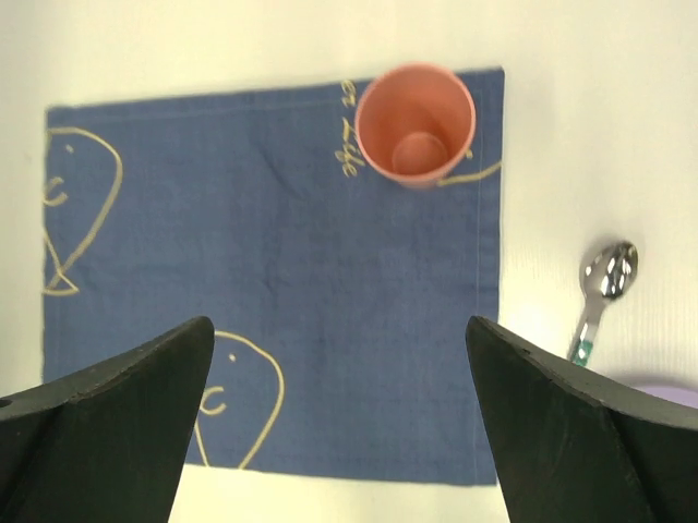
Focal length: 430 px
Scanning the image from left to right, would you reach the pink cup near [416, 113] before or after the gripper?
after

Which way must the camera pan, left or right, for the dark blue placemat near [236, 209] to leave the frame without ever passing the middle?
right

